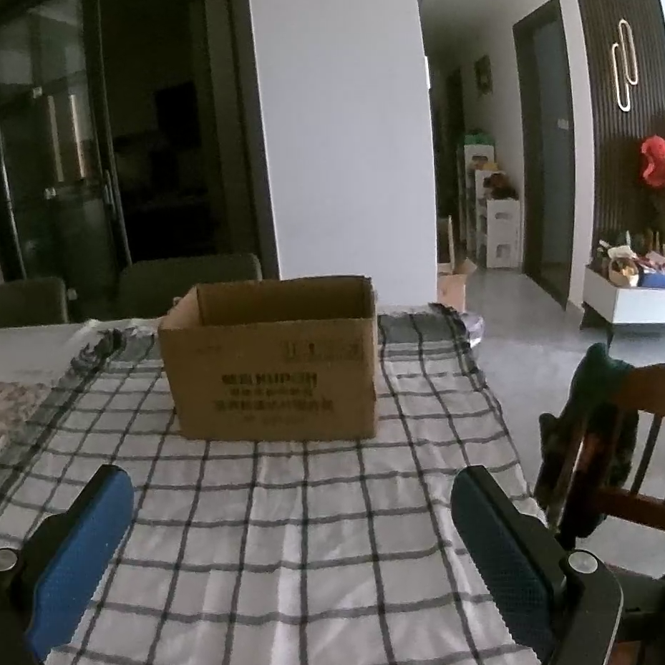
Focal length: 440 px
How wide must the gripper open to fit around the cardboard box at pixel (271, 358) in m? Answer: 0.229
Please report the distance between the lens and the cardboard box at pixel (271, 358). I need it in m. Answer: 0.452
